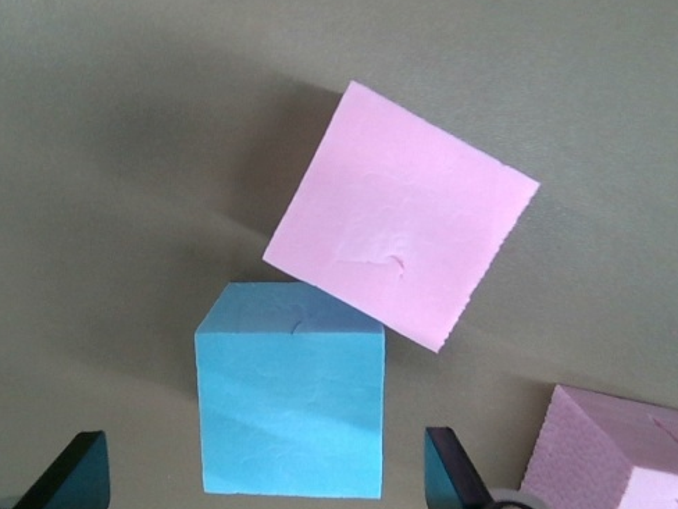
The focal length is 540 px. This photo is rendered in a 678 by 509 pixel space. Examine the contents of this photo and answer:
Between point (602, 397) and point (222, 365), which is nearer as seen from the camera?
point (222, 365)

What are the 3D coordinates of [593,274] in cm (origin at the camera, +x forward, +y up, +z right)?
(22.5, -0.8, 10.3)

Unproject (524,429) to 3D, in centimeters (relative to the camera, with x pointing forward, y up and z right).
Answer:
(23.9, -7.5, 8.0)

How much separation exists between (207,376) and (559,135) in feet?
0.521

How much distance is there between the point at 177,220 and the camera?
0.714 feet

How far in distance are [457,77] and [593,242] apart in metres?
0.086

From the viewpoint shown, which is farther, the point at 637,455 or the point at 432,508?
the point at 637,455

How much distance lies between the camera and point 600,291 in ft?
0.743

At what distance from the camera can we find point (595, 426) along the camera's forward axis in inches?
8.00

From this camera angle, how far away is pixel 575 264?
0.734 feet

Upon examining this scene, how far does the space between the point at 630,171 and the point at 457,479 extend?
0.152m

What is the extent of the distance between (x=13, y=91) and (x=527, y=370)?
24.1cm

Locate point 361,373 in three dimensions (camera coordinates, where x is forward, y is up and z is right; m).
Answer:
(0.174, -0.038, 0.007)

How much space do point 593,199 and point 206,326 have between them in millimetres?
157

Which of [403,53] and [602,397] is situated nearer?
[403,53]

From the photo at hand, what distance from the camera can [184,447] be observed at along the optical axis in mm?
241

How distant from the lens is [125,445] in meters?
0.240

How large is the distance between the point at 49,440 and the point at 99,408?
0.030 m

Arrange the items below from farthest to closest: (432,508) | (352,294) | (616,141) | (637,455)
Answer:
(616,141)
(637,455)
(352,294)
(432,508)

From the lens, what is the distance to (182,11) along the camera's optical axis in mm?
200

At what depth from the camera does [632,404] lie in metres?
0.232

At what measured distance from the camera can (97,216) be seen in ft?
0.710

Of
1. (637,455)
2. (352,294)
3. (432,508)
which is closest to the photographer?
(432,508)
